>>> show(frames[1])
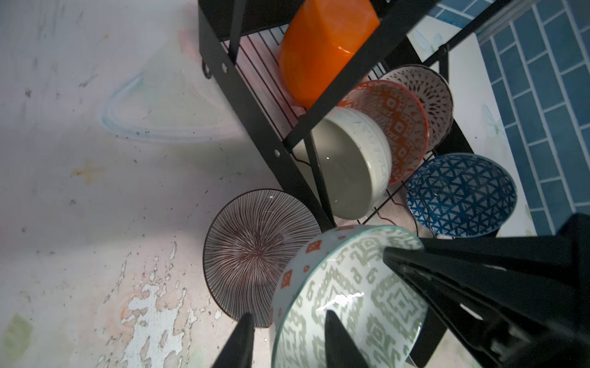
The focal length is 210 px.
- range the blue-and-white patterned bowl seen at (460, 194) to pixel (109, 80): 42.9 cm
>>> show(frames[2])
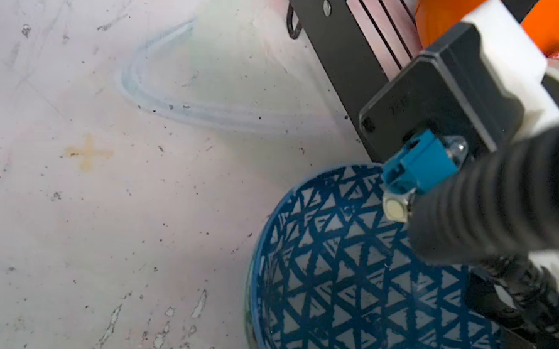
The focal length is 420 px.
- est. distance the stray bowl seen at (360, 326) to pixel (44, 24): 26.5 cm
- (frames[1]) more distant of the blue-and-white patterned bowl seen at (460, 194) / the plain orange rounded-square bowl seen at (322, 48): the blue-and-white patterned bowl
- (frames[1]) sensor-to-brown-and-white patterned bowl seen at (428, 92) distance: 23.8 cm
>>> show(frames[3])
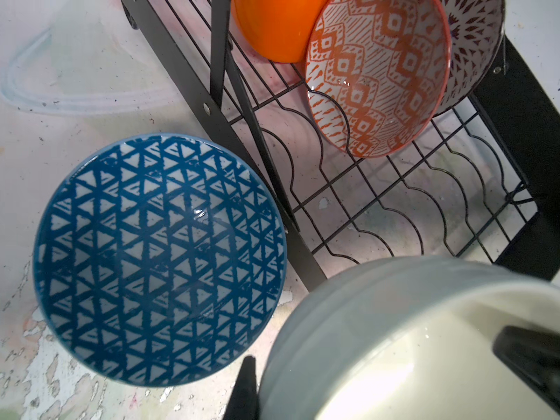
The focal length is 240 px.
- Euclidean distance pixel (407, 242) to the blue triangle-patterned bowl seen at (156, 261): 23.3 cm
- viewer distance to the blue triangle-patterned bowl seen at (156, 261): 14.9 cm
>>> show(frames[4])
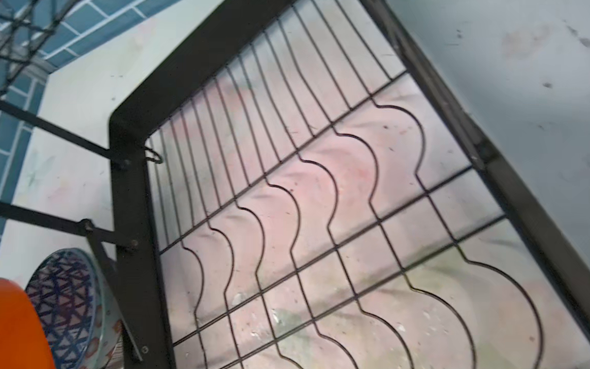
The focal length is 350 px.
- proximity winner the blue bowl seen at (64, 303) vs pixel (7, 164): the blue bowl seen at (64, 303)
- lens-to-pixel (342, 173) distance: 27.9 cm
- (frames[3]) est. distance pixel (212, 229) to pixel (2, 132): 19.2 cm
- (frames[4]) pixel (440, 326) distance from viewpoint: 21.4 cm
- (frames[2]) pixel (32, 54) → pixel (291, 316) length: 22.6 cm
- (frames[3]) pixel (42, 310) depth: 9.2 cm
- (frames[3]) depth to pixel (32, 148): 18.5 cm
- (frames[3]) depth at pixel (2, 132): 18.2 cm
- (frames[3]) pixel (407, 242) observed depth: 24.8 cm
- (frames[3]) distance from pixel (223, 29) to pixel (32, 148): 19.4 cm
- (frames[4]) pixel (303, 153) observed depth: 30.5 cm
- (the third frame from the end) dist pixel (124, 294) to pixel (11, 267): 5.5 cm
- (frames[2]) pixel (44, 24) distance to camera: 32.2 cm
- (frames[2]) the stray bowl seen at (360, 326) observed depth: 19.8 cm
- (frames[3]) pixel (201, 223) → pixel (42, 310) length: 8.9 cm
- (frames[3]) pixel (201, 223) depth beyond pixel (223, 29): 4.9 cm
